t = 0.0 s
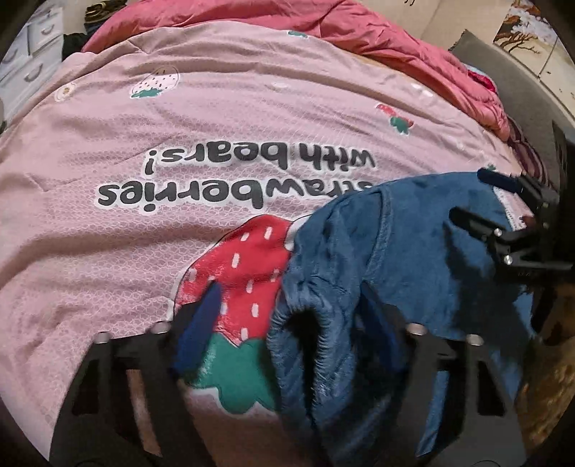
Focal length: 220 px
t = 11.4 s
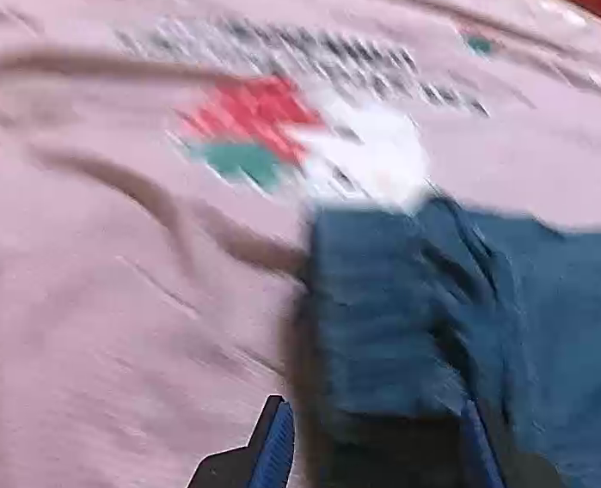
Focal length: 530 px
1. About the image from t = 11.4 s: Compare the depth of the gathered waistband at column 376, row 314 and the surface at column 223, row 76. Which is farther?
The surface at column 223, row 76.
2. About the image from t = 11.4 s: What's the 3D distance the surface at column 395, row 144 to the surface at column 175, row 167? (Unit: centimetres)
Around 14.0 centimeters.
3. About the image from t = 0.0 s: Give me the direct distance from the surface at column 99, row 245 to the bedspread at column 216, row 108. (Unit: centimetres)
Around 14.3 centimeters.
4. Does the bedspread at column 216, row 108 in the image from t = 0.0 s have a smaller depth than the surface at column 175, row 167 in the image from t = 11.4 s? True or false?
True.
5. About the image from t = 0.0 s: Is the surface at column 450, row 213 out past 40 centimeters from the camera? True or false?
False.
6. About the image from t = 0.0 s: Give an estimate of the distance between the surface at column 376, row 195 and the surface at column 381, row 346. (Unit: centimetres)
Around 10.6 centimeters.
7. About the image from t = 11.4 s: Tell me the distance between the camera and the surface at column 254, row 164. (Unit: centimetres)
Around 26.7 centimeters.
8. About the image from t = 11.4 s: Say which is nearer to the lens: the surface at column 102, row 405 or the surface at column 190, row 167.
The surface at column 102, row 405.
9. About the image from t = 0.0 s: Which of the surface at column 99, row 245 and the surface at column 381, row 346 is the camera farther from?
The surface at column 99, row 245.
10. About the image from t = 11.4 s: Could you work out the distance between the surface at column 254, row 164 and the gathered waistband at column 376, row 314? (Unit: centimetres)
Around 12.0 centimeters.
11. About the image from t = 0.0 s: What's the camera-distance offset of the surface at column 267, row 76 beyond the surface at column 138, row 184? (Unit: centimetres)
Around 10.3 centimeters.
